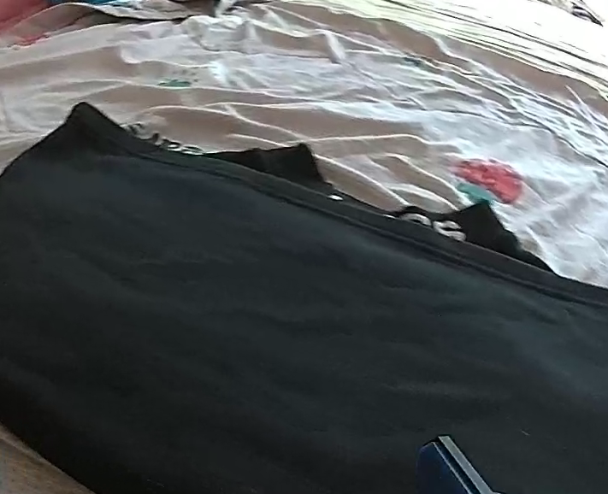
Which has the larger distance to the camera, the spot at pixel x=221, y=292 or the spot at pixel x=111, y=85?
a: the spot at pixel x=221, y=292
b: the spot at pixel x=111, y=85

b: the spot at pixel x=111, y=85

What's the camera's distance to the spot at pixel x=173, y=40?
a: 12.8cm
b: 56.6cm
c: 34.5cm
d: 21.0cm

b: 56.6cm

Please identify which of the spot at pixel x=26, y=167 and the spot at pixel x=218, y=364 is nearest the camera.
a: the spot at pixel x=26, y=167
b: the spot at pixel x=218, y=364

b: the spot at pixel x=218, y=364

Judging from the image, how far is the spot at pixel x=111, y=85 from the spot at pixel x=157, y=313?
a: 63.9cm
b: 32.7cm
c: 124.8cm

b: 32.7cm

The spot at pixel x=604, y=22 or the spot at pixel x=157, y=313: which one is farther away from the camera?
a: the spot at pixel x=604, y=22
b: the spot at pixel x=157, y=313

a: the spot at pixel x=604, y=22

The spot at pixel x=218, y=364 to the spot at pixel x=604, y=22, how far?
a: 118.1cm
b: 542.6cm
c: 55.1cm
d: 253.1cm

d: 253.1cm

